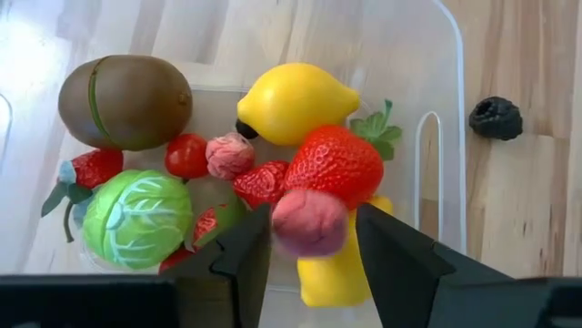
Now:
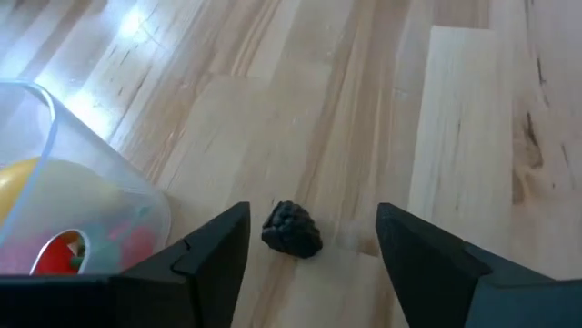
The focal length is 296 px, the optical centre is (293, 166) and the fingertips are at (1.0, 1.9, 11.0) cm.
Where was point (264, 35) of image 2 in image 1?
out of view
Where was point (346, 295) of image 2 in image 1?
[532, 166]
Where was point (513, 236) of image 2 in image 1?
out of view
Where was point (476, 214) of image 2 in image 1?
out of view
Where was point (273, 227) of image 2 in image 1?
[497, 116]
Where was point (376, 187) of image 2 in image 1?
[546, 83]
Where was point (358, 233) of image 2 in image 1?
[535, 120]
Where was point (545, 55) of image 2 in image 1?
out of view
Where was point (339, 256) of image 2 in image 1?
[524, 138]
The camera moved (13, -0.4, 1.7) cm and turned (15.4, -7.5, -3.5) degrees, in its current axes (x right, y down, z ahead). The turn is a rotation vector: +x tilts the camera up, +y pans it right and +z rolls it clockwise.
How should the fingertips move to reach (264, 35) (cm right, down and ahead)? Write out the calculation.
Same point in image 1: out of view, so can't triangulate
Estimated depth: about 18.3 cm
Right of the camera = (x - centre x) * depth / focal length = (264 - 293) * 18.3 / 296 = -1.8 cm
Down from the camera = (y - centre y) * depth / focal length = (35 - 166) * 18.3 / 296 = -8.1 cm
Offset = (right, down, depth) - fingertips = (-1.8, -8.1, 18.3) - (1.0, 1.9, 11.0) = (-2.8, -10.0, 7.3) cm
Between the fingers? no
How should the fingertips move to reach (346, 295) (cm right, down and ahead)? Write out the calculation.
Same point in image 1: (532, 166)
Lens distortion: small
With the camera's turn undone = (532, 166) rotated by (-15.4, 7.5, 3.5) degrees = (615, 272)
Parallax in x = 615 - 346 = 269 px
Pixels from centre = 615 - 293 = 322 px
Depth = (focal length * move right - pixels from centre * move ahead) / parallax = (296 * 13 - 322 * 1.7) / 269 = (3848 - 547.4) / 269 = 3300.6 / 269 = 12.3 cm
Right of the camera = (x - centre x) * depth / focal length = (346 - 293) * 12.3 / 296 = 2.2 cm
Down from the camera = (y - centre y) * depth / focal length = (295 - 166) * 12.3 / 296 = 5.4 cm
Offset = (right, down, depth) - fingertips = (2.2, 5.4, 12.3) - (1.0, 1.9, 11.0) = (1.2, 3.5, 1.3) cm
Between the fingers? no
